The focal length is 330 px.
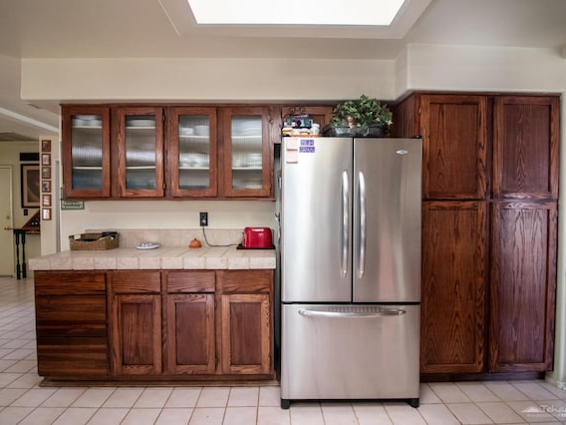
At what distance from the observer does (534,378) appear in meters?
2.51

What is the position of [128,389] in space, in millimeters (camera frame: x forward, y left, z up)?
(2310, 1081, -1233)

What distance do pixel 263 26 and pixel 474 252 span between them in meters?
2.07

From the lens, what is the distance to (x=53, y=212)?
16.7ft

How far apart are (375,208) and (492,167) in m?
1.01

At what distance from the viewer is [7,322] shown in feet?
11.8

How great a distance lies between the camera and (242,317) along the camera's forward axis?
232 centimetres

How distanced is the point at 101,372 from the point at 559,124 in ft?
12.2

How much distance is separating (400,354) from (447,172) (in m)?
1.29

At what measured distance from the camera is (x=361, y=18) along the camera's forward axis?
1.98 meters

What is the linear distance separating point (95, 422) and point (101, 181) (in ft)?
5.53

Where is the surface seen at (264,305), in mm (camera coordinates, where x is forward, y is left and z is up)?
(2314, 129, -646)

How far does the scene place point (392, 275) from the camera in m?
2.14

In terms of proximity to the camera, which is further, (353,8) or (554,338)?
(554,338)

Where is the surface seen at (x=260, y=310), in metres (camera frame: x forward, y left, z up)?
(2.32, 0.16, -0.68)

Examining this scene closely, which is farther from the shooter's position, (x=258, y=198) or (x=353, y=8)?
(x=258, y=198)

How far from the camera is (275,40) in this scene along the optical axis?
89.1 inches

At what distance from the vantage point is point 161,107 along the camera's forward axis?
2627mm

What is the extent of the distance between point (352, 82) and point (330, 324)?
180cm

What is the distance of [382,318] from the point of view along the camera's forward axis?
6.97 ft
